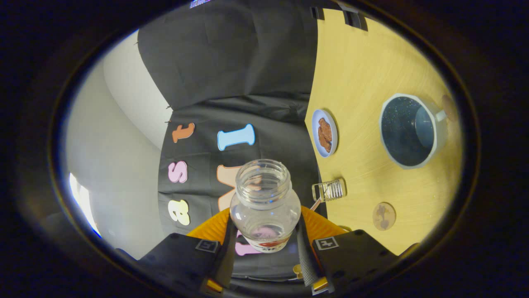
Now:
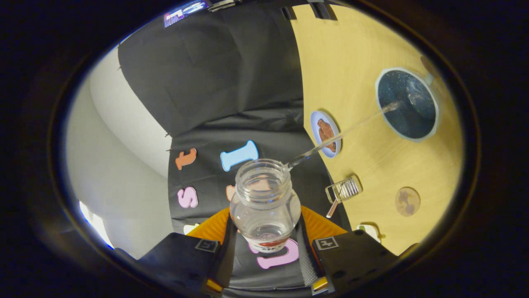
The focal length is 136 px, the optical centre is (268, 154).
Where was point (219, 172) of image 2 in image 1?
[214, 151]
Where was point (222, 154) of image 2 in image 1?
[219, 133]
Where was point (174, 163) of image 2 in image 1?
[170, 135]
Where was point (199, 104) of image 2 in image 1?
[206, 81]
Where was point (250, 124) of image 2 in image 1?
[252, 108]
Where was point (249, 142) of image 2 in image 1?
[248, 126]
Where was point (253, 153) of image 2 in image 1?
[250, 137]
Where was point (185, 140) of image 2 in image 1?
[186, 114]
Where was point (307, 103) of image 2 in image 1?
[313, 100]
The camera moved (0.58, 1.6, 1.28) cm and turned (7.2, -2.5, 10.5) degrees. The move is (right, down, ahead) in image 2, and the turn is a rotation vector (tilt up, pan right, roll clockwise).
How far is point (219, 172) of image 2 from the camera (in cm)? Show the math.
Match in image 1: (214, 151)
Lens distortion: small
With the camera's turn undone = (214, 151) rotated by (-7.2, 2.5, -10.5) degrees = (222, 177)
Parallax in y = 177 - 172 = 5 px, too small to triangulate
Estimated depth ≈ 93.0 cm
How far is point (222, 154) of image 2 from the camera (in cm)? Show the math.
Match in image 1: (219, 133)
Lens distortion: small
With the camera's turn undone = (219, 133) rotated by (-7.2, 2.5, -10.5) degrees = (225, 159)
Parallax in y = 159 - 154 = 5 px, too small to triangulate
Estimated depth ≈ 100.8 cm
